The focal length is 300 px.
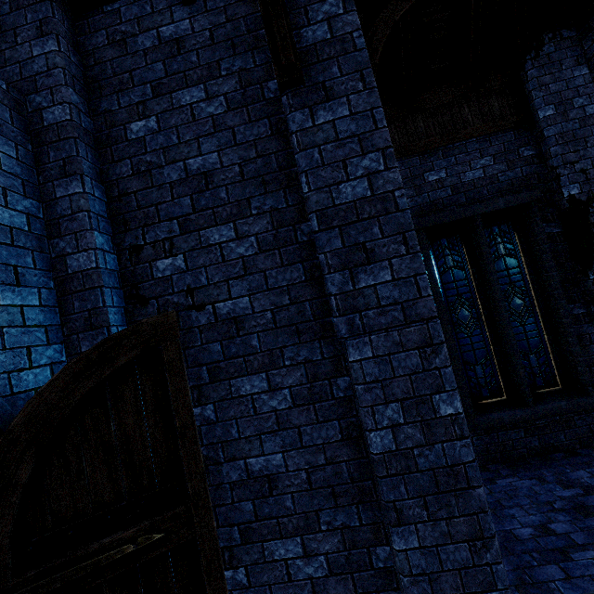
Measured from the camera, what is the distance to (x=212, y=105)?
120 inches

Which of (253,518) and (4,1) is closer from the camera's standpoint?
(253,518)

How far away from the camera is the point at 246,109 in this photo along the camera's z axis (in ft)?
9.84

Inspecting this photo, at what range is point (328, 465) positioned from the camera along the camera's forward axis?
2.71m

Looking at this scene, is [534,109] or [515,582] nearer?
[515,582]

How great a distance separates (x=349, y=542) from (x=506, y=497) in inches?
130

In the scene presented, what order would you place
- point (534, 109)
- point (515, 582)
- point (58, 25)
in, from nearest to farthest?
point (58, 25) < point (515, 582) < point (534, 109)

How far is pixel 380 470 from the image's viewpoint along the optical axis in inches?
93.7

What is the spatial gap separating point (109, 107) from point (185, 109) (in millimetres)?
844

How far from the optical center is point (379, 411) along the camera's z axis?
2406mm

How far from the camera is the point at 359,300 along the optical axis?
248cm

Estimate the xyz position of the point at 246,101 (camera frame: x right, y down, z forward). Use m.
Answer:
(-0.51, -1.98, 3.01)

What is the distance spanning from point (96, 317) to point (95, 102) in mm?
2344

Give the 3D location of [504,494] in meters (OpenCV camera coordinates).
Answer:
(3.15, 3.00, 4.52)

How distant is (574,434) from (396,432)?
5.12 metres

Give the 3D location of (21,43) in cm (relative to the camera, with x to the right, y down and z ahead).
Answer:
(-276, -255, 298)

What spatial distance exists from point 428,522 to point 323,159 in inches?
121

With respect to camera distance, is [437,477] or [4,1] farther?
[4,1]

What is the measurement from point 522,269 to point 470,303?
1.18 metres

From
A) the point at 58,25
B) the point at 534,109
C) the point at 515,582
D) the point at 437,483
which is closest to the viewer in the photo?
the point at 437,483

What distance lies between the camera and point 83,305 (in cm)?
274

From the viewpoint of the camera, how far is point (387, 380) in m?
2.41

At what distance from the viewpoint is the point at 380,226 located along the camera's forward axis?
8.21ft
